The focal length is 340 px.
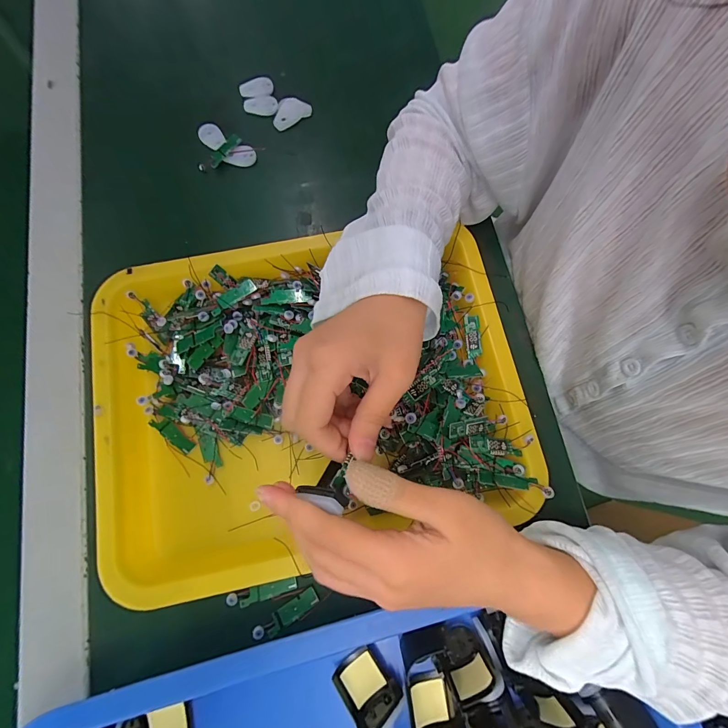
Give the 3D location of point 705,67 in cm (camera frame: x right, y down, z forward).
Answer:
(15.3, -13.3, 15.3)

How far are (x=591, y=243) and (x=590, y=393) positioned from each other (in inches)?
4.41

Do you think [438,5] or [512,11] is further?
[438,5]

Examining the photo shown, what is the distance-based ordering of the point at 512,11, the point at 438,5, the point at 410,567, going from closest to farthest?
the point at 410,567
the point at 512,11
the point at 438,5

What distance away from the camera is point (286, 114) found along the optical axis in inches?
14.31

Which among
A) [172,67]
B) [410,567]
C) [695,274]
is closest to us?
[410,567]

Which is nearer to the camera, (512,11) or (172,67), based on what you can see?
(512,11)

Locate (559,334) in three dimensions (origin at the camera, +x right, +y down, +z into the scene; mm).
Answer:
(159, -24, 276)

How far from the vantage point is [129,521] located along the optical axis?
0.257 m

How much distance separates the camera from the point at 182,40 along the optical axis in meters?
0.529

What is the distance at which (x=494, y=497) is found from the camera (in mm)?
260

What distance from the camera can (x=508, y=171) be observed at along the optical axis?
25.5 centimetres

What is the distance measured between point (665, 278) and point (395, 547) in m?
0.209

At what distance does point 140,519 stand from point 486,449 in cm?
26.8

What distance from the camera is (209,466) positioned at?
0.912 ft

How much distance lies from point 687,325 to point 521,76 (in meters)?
0.177

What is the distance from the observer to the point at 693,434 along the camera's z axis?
0.207 m

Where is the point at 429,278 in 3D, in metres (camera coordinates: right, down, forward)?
(0.040, -0.052, 0.209)

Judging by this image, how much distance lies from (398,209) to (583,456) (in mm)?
299

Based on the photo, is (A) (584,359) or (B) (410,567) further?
(A) (584,359)

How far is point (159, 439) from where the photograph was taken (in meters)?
0.283

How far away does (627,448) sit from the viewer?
0.861 ft

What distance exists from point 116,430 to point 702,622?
393mm
